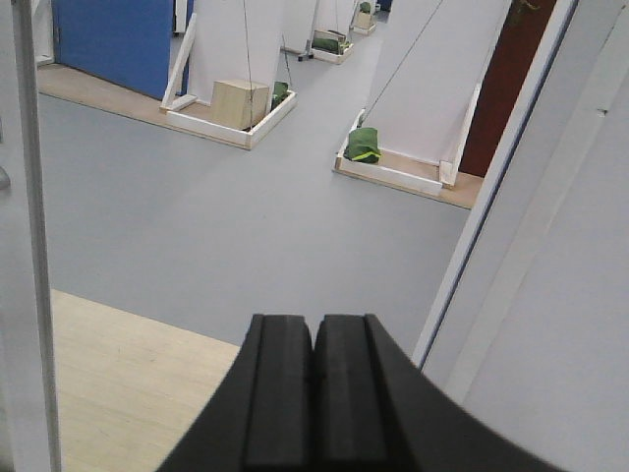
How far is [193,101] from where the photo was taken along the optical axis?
322.2 centimetres

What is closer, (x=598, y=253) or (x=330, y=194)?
(x=598, y=253)

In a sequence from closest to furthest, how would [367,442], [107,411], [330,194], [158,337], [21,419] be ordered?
[367,442]
[21,419]
[107,411]
[158,337]
[330,194]

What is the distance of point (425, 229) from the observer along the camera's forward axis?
2.33m

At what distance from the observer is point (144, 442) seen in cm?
112.2

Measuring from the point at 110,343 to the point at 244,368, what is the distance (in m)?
1.41

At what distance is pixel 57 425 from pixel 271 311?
885mm

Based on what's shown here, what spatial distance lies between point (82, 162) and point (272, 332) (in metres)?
2.44

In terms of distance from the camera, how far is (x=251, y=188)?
2353mm

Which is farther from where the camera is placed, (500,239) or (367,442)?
(500,239)

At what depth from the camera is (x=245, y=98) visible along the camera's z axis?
8.978 feet

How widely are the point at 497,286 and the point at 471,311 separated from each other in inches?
1.60

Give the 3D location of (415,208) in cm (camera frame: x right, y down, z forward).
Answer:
(52.3, -5.1, 250.1)

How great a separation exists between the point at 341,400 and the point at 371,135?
286.2 centimetres

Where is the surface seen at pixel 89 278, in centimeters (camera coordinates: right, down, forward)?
(-72.0, 19.3, 157.9)

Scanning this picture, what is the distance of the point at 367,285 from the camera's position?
6.035 feet

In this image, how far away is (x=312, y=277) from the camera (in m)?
1.81

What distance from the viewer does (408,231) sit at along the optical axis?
7.482 feet

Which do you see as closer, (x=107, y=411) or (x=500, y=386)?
(x=500, y=386)

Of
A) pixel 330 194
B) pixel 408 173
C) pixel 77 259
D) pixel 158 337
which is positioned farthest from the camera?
pixel 408 173

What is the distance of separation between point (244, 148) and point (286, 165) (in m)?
0.29

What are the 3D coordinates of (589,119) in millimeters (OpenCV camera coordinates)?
(243, -88, 433)

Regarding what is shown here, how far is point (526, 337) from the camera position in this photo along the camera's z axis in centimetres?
54.5
